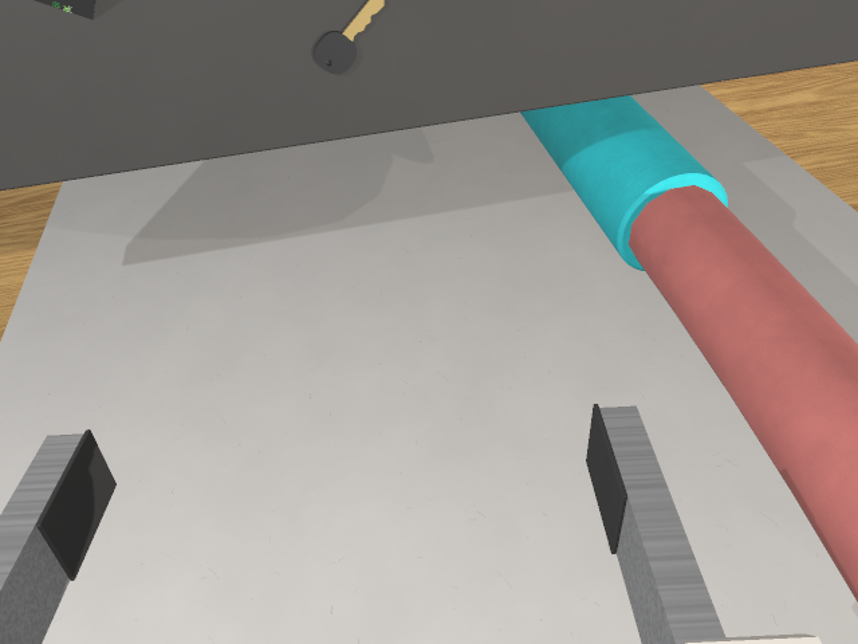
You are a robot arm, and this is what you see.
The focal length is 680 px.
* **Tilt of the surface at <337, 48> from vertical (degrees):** 90
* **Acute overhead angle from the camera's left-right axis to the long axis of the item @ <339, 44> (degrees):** 46
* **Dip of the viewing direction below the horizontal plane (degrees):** 47
